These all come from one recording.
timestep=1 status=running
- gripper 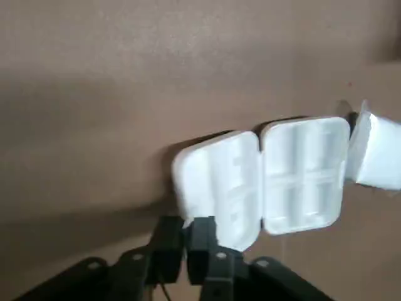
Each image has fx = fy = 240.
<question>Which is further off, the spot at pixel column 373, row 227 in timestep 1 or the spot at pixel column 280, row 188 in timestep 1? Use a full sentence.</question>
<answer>The spot at pixel column 373, row 227 in timestep 1 sits farther back.</answer>
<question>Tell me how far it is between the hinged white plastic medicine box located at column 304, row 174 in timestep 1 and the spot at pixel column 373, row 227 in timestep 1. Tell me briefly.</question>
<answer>Straight line: 0.188 metres.</answer>
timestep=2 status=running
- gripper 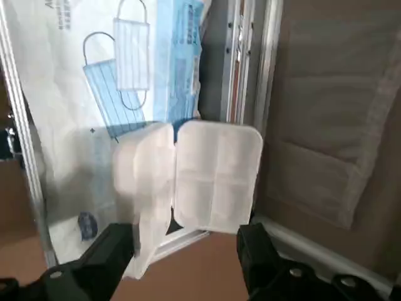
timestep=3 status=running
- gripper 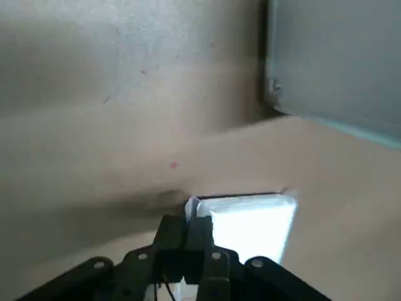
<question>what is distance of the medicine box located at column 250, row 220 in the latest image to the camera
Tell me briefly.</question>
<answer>0.195 metres.</answer>
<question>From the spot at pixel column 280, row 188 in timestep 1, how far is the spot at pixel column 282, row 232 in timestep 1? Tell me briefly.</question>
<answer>Approximately 0.047 metres.</answer>
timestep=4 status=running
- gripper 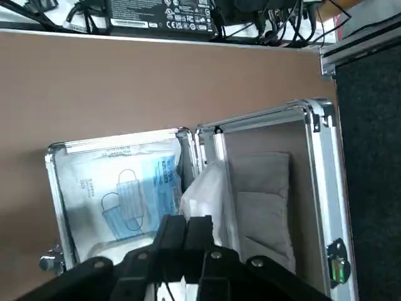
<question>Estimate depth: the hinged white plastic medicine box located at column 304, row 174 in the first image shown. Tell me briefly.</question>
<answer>It's about 0.223 metres away.</answer>
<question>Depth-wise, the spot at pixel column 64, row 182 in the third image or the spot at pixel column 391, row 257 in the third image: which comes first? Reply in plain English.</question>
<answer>The spot at pixel column 64, row 182 in the third image, by the look of it.</answer>
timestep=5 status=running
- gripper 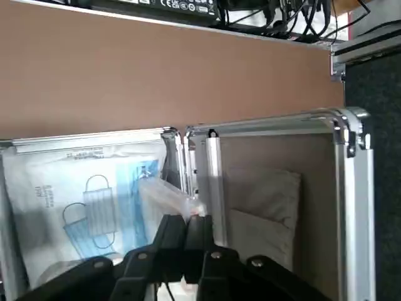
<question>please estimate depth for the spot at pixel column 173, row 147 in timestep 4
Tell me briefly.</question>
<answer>I'd say 0.319 metres.</answer>
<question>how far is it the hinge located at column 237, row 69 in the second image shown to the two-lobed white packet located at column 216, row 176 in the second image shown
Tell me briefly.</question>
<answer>Somewhere around 0.095 metres.</answer>
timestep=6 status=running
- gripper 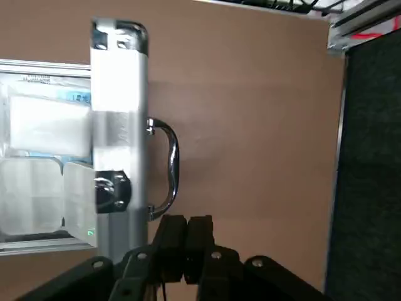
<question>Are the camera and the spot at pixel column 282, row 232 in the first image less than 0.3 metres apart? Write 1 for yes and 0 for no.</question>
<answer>1</answer>
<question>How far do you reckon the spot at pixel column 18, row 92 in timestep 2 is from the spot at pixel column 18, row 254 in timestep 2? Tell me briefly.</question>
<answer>Around 0.213 metres.</answer>
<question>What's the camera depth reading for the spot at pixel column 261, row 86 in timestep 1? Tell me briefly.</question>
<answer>It's roughly 0.196 metres from the lens.</answer>
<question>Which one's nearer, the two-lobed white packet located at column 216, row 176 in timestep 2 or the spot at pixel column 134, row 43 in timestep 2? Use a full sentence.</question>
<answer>It looks like the spot at pixel column 134, row 43 in timestep 2 is nearer.</answer>
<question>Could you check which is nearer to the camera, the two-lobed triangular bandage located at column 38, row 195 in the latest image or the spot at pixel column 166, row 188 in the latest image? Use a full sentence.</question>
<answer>The two-lobed triangular bandage located at column 38, row 195 in the latest image is nearer the lens.</answer>
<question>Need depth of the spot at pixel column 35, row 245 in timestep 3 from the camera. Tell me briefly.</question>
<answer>Estimated at 0.143 metres.</answer>
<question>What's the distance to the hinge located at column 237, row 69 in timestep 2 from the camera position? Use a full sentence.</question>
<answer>The hinge located at column 237, row 69 in timestep 2 sits about 0.211 metres away.</answer>
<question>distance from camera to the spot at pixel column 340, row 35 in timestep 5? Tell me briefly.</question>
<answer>Its depth is about 0.546 metres.</answer>
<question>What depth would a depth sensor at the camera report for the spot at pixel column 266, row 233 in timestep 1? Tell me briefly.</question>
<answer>That's 0.248 metres.</answer>
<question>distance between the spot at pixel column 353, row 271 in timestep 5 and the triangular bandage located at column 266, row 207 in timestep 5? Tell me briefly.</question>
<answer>Estimated: 0.081 metres.</answer>
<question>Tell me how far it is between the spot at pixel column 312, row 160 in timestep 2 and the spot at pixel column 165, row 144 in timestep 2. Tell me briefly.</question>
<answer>I'd say 0.125 metres.</answer>
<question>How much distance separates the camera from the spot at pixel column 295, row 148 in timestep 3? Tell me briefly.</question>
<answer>Approximately 0.208 metres.</answer>
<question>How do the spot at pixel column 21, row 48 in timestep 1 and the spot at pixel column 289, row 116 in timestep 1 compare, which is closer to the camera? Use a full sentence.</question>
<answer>The spot at pixel column 21, row 48 in timestep 1 is closest.</answer>
